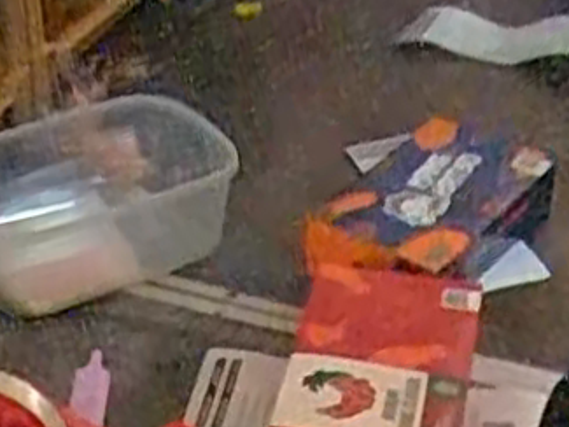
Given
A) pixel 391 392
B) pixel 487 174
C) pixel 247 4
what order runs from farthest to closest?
pixel 247 4 > pixel 487 174 > pixel 391 392

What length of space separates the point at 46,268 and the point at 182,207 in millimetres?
112

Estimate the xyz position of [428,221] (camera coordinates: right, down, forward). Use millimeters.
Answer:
(103, 6, 831)

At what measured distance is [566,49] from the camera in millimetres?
1109

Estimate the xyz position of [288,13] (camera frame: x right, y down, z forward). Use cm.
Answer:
(0.3, -20.8, 120.5)

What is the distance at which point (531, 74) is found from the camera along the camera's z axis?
3.592ft

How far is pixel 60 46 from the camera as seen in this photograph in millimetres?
1004

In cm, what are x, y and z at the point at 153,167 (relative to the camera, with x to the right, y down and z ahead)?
(-11.0, -3.9, 94.6)

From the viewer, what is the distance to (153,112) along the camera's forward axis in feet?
3.071

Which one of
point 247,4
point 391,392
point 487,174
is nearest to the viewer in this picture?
point 391,392

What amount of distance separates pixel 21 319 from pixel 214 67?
0.414m

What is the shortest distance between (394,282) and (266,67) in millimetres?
478

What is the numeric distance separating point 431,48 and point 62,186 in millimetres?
406

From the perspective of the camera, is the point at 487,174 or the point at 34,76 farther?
the point at 34,76

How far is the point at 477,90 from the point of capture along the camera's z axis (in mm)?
1089

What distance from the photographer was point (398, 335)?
73.6 cm

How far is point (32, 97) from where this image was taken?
0.956 metres

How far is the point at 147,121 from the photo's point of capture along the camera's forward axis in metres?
0.937

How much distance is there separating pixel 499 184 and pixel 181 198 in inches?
9.45

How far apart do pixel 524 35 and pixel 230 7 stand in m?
0.288

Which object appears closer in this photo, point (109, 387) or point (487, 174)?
point (109, 387)

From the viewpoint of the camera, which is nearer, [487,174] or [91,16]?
[487,174]

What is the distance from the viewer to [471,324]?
752 millimetres
